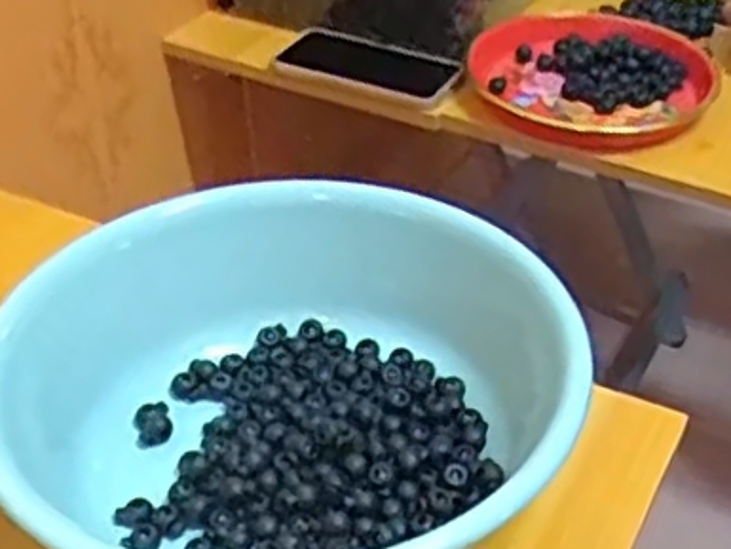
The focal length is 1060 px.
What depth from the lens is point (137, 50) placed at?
1004 mm

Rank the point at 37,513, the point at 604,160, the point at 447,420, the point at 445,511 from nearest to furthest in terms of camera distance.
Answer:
the point at 37,513 < the point at 445,511 < the point at 447,420 < the point at 604,160

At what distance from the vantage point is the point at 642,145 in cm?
85.8

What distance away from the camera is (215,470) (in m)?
0.577

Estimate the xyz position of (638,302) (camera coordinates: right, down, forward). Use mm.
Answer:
(391, 41, 1493)

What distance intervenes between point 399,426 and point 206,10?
1.999 ft

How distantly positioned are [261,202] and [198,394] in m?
0.120

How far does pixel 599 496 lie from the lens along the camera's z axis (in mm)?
638

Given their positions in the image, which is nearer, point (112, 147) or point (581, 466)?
point (581, 466)

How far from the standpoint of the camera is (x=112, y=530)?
0.562 meters

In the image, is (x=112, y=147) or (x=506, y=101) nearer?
(x=506, y=101)

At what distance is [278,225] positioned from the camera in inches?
25.38

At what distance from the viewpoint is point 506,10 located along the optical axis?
4.072 feet

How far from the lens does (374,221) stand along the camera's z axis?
2.112 feet

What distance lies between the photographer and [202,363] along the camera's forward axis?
0.651 meters

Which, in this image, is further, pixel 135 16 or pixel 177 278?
pixel 135 16

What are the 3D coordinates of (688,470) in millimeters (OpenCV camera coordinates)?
(386, 233, 1230)

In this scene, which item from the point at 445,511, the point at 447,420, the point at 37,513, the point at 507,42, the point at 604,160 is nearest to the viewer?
the point at 37,513

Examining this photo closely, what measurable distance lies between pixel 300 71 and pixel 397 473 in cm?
49.5

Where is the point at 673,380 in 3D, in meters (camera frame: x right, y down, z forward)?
(0.394, 0.136, 1.327)

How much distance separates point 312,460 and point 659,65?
549mm

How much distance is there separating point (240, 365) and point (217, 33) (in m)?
0.485

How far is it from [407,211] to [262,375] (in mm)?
131
